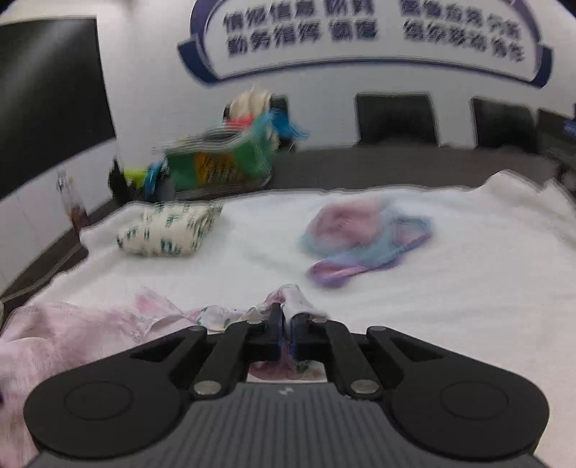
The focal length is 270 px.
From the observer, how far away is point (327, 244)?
0.348 metres

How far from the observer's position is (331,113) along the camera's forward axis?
2201 mm

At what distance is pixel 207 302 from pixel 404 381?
28.9 cm

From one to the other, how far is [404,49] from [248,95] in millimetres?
1473

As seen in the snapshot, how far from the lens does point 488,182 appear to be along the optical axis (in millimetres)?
442

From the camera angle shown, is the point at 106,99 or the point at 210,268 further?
the point at 106,99

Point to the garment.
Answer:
[72, 331]

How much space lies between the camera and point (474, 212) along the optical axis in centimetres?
38.7

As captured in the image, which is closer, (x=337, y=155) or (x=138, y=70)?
(x=337, y=155)

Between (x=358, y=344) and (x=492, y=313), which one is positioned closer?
(x=358, y=344)

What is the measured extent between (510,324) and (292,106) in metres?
2.442

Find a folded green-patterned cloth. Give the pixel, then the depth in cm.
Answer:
(169, 234), 38.8 cm

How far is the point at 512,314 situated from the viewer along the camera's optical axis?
21.1 centimetres

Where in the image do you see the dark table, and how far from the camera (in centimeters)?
[396, 169], 62.7 centimeters

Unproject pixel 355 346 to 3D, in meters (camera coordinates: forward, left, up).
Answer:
(0.076, -0.020, -0.031)

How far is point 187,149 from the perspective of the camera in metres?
0.599

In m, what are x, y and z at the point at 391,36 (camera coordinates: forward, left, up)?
(1.688, -0.893, 1.817)

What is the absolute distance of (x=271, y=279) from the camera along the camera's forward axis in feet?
1.096

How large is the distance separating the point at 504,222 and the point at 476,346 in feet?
0.896

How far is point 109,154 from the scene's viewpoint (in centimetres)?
201.5
